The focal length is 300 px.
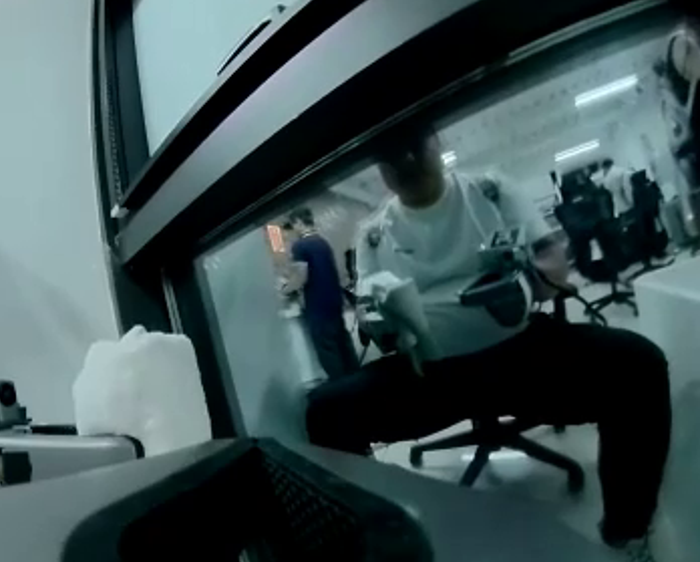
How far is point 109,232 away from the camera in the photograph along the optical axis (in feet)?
1.715

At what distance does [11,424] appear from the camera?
0.112m

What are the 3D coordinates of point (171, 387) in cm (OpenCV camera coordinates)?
(-9.8, 6.2, 14.8)

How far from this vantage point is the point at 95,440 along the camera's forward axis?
10.7 centimetres

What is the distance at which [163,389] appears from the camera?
142mm

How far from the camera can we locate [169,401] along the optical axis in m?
0.143

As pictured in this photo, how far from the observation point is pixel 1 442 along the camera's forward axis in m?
0.075

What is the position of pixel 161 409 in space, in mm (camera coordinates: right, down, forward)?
(-99, 72, 136)

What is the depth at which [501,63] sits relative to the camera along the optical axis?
307mm

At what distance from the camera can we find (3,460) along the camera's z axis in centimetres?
7.3
